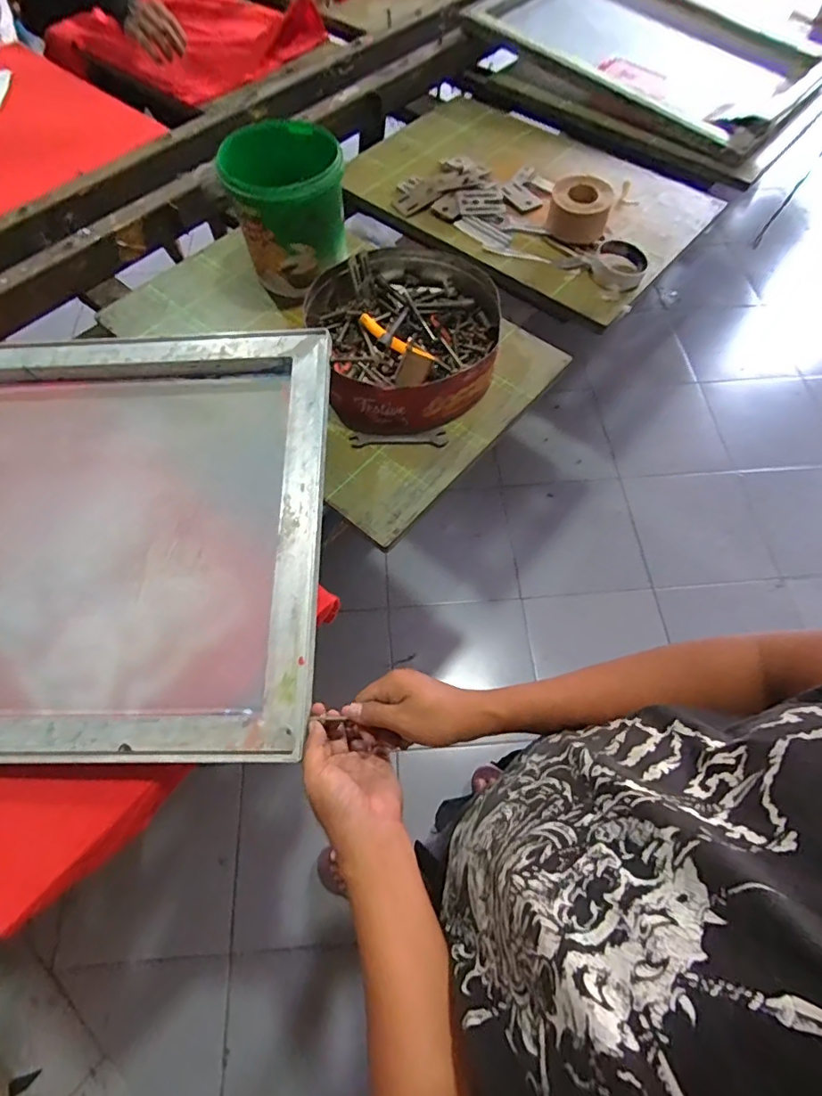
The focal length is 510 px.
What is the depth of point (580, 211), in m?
0.797
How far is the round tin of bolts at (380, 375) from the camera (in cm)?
70.4
